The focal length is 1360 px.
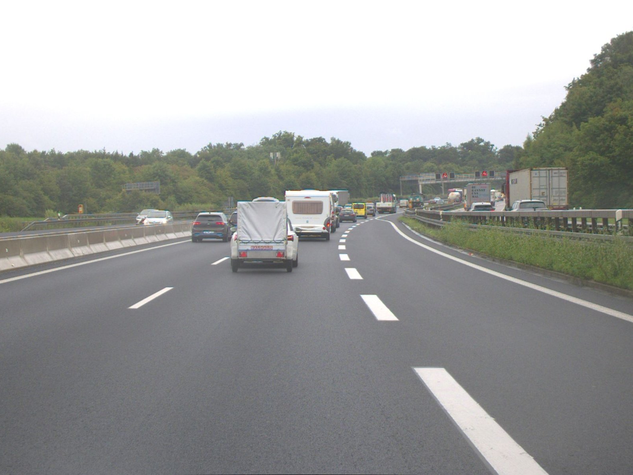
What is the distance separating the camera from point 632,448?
8.93 meters

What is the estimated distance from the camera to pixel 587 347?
50.9 ft

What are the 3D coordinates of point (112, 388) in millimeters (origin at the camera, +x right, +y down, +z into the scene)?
(-1795, 1315, 11889)

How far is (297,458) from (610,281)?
2092 centimetres

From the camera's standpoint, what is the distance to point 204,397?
440 inches

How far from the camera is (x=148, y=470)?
806cm

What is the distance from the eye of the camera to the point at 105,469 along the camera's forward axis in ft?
26.4

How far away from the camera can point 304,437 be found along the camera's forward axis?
9.32 meters

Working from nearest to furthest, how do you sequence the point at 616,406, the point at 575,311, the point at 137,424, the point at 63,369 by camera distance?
the point at 137,424 → the point at 616,406 → the point at 63,369 → the point at 575,311

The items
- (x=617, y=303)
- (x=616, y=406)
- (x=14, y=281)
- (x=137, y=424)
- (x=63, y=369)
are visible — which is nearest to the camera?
(x=137, y=424)

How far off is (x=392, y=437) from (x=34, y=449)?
2.41 m

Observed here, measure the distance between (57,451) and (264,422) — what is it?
1.82 meters

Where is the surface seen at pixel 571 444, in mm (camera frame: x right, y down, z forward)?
(1700, 1373, 9094)

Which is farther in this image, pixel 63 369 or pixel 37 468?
pixel 63 369

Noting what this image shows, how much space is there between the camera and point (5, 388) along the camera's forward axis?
1168cm

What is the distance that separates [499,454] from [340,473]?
1.20m

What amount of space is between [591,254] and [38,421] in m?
22.1

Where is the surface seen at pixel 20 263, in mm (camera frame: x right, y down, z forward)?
(-7562, 669, 34563)

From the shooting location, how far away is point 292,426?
9.77 meters

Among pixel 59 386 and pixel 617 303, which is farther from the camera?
pixel 617 303

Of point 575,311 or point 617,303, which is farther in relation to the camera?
point 617,303

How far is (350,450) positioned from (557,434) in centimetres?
165

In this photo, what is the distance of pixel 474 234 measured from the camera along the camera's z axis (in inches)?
2295
